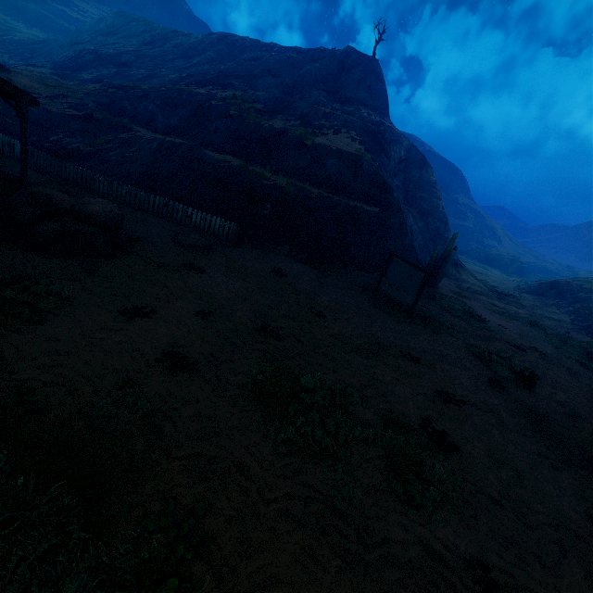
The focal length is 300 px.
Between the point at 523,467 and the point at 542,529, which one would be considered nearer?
the point at 542,529

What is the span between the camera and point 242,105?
25172 mm

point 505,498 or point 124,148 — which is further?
point 124,148

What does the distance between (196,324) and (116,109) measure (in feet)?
91.6

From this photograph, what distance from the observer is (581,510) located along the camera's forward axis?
5.61m

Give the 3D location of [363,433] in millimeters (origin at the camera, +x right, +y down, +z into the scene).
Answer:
(1279, 2602, 5645)

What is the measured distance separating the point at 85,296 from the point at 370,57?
149ft

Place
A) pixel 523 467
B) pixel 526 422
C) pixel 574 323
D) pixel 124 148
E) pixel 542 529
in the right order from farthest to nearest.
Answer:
pixel 574 323 → pixel 124 148 → pixel 526 422 → pixel 523 467 → pixel 542 529

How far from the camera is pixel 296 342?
8.00m

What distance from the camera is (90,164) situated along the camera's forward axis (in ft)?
58.0

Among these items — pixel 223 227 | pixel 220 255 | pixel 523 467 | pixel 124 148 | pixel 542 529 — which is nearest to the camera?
pixel 542 529

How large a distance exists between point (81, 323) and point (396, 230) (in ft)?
62.3

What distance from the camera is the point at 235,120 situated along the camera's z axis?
22859 millimetres

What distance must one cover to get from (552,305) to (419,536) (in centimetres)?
3740

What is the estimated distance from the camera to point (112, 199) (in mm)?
14984

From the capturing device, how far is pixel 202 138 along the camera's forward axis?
23125 millimetres

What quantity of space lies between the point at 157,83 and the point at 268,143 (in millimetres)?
18355

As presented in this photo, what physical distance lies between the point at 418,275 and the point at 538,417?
6.71m

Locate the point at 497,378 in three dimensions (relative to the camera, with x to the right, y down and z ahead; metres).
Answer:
(6.90, 2.82, 10.20)

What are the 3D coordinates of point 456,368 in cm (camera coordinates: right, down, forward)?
(534, 240, 991)

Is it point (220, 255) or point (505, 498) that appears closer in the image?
point (505, 498)

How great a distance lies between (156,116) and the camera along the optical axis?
2559cm

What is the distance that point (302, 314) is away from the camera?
981 centimetres
